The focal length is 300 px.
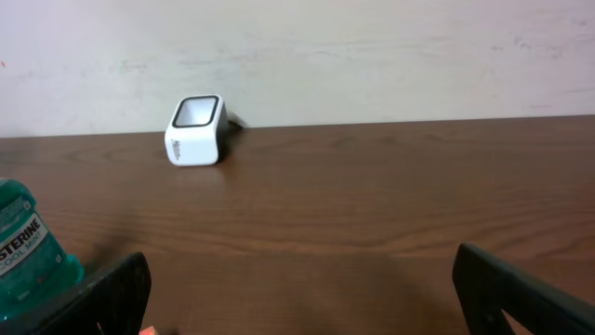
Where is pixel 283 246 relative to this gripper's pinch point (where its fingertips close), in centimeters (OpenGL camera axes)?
(-1.3, -5.2, -23.4)

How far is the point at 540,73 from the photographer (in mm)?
510

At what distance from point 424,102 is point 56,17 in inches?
27.80

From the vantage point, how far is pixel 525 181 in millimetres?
381

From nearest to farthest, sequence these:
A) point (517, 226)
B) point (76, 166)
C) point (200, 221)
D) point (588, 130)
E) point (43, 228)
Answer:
point (43, 228), point (517, 226), point (200, 221), point (588, 130), point (76, 166)

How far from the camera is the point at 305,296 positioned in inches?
10.73

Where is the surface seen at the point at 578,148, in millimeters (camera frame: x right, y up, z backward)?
(414, 26, -436)

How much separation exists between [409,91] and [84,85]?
2.144ft

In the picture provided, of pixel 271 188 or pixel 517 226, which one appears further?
pixel 271 188

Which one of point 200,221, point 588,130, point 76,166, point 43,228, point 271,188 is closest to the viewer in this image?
point 43,228

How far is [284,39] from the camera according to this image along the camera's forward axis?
1.744ft

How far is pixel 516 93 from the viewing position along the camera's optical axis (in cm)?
52.9

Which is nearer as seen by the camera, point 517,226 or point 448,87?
point 517,226

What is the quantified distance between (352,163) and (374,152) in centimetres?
5.0

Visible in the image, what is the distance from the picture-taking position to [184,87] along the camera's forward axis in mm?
598

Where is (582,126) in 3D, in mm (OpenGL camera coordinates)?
(474, 66, -493)

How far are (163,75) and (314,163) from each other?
35.8cm

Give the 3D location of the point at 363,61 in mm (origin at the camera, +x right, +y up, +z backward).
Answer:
(123, 185, -534)

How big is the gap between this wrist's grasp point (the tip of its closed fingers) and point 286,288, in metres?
0.20

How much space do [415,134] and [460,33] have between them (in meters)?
0.18

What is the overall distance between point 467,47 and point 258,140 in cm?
39.3

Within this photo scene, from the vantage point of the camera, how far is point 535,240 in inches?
11.78

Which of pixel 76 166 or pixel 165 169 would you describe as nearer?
pixel 165 169

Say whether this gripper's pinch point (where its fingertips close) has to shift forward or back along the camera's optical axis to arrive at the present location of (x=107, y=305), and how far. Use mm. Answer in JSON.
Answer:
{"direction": "back", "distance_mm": 20}

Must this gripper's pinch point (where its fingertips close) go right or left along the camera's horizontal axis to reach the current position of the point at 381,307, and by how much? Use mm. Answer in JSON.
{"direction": "right", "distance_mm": 74}

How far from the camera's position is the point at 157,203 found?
0.42m

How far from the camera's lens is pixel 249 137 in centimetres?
58.0
